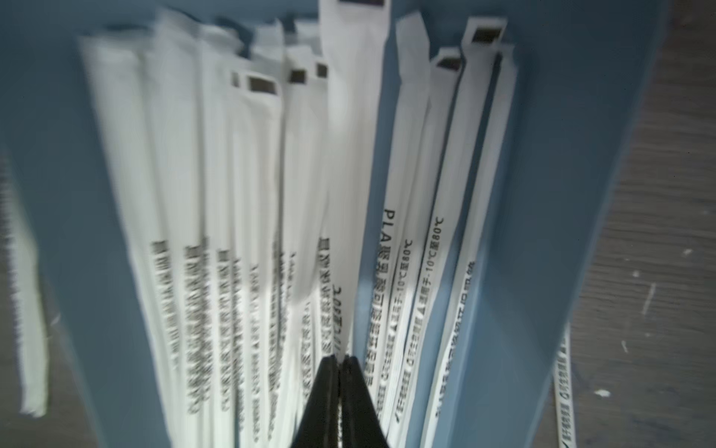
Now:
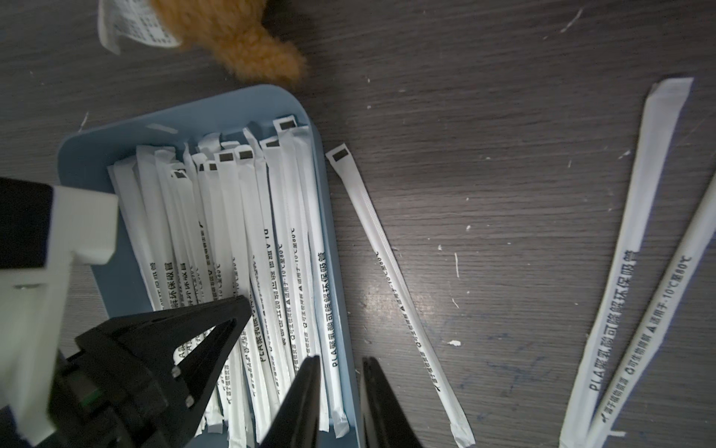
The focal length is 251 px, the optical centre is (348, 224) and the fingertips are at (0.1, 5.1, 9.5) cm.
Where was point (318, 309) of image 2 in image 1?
[437, 341]
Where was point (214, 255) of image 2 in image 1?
[287, 240]
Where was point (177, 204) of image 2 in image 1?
[236, 141]
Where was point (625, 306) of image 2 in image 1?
out of view
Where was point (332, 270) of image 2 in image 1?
[478, 287]
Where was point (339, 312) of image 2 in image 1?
[466, 348]
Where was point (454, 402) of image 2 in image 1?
out of view
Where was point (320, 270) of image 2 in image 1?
[464, 288]
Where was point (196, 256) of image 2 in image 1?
[256, 243]
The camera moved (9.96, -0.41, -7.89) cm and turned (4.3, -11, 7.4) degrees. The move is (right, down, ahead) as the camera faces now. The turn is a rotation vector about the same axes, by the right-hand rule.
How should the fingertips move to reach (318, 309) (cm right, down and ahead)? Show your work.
In image 1: (437, 341)
Lens distortion: small
Corrected for the turn = (437, 341) rotated by (-4.3, 11, -7.4) degrees = (519, 361)
Disparity in x = 519 - 318 = 201 px
Pixels from centre = 519 - 348 = 171 px
Depth = (focal length × move right - pixels from centre × move ahead) / disparity = (251 × 9.96 - 171 × (-7.89)) / 201 = (2499.96 - (-1349.19)) / 201 = 3849.15 / 201 = 19.2 cm
Right of the camera ≈ -2.3 cm
Down from the camera ≈ 6.0 cm
From the fingertips = (right, down, depth) - fingertips = (-2.3, 6.0, 19.2) - (0.1, 5.1, 9.5) = (-2.4, 0.9, 9.7) cm
Would closing now pinch that exact spot? no
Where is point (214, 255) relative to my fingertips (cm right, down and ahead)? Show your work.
In image 1: (287, 240)
Lens distortion: small
Corrected for the turn = (287, 240) rotated by (-4.3, 11, -7.4) degrees = (340, 263)
Disparity in x = 340 - 214 = 126 px
Pixels from centre = 340 - 348 = -8 px
Depth = (focal length × move right - pixels from centre × move ahead) / disparity = (251 × 9.96 - (-8) × (-7.89)) / 126 = (2499.96 - 63.12) / 126 = 2436.84 / 126 = 19.3 cm
Right of the camera ≈ -10.2 cm
Down from the camera ≈ 2.2 cm
From the fingertips = (right, down, depth) - fingertips = (-10.2, 2.2, 19.3) - (0.1, 5.1, 9.5) = (-10.3, -2.9, 9.8) cm
Would closing now pinch that exact spot? no
